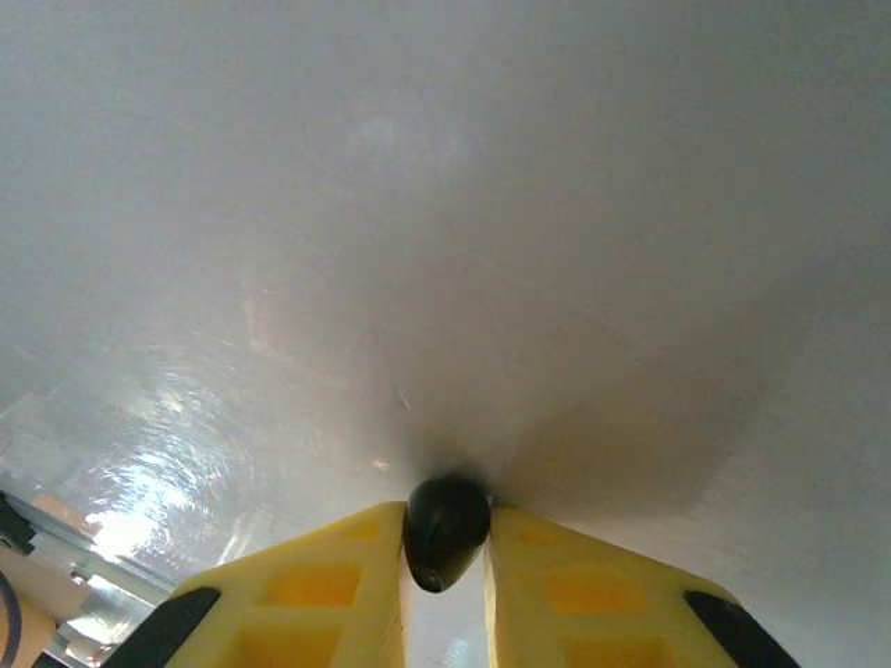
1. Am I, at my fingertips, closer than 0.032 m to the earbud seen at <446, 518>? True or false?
True.
